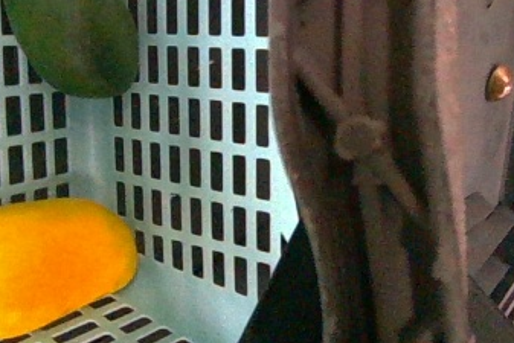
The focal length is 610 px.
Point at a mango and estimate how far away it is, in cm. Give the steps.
Location: (17, 267)
Edge pixels: (8, 206), (34, 331)
Size in pixels = √((34 − 8)² + (331 − 206)²) = 128 px
Actual size ≈ 6.5 cm
Depth = focal length × actual size ÷ size in pixels = 610 × 6.5 ÷ 128 = 31.0 cm
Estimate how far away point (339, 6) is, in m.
0.07
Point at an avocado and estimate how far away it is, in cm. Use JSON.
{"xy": [69, 8], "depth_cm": 30.4}
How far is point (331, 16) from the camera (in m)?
0.07
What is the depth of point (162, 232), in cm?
35.0
